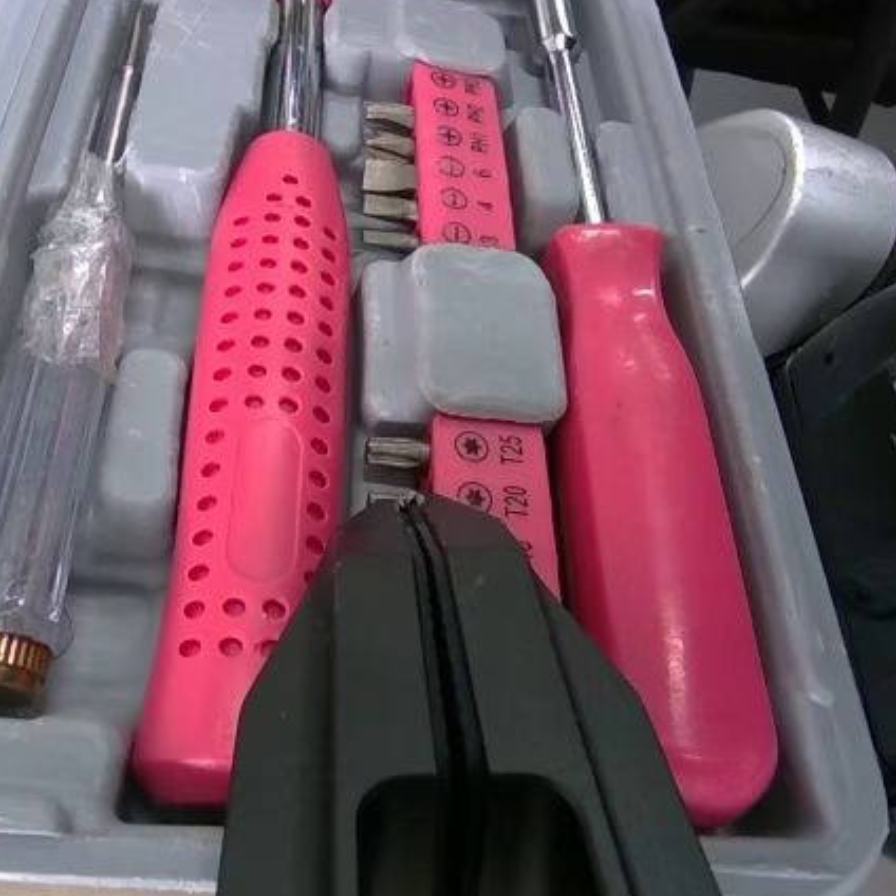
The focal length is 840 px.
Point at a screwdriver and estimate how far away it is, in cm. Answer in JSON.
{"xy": [265, 455], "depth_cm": 9.9}
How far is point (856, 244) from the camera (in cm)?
24.1
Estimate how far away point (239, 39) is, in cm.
14.1
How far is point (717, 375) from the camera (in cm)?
11.3
